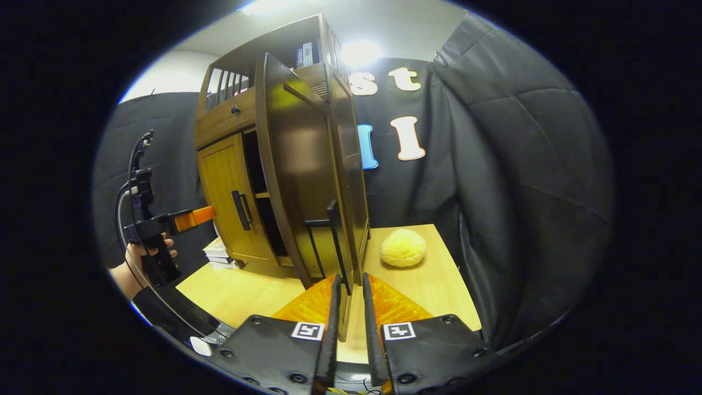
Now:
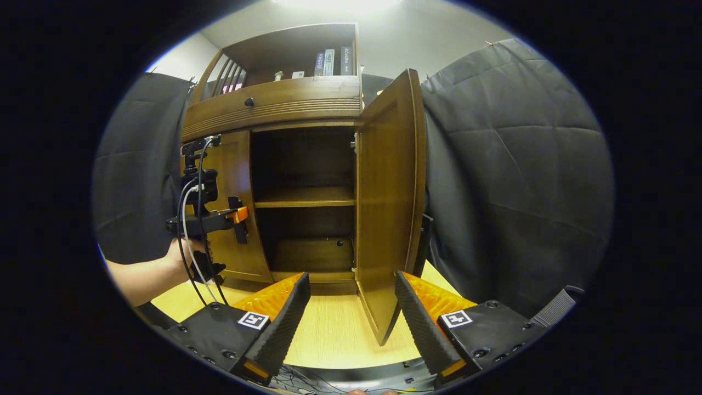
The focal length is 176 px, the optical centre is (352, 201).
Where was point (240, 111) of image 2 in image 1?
[231, 117]
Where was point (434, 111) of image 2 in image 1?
[451, 84]
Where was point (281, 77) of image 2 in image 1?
hidden
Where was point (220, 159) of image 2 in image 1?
[224, 161]
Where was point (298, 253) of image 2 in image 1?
hidden
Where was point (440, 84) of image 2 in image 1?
[449, 57]
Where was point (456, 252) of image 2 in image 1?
[487, 241]
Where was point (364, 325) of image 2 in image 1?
[356, 316]
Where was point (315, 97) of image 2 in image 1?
hidden
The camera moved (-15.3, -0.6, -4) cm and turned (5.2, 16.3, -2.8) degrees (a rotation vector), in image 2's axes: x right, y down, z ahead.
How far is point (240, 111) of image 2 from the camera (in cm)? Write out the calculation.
Match in image 1: (231, 117)
Lens distortion: too large to triangulate
Depth ≈ 32.9 cm
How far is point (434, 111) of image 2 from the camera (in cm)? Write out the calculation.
Match in image 1: (451, 84)
Lens distortion: too large to triangulate
Depth ≈ 91.2 cm
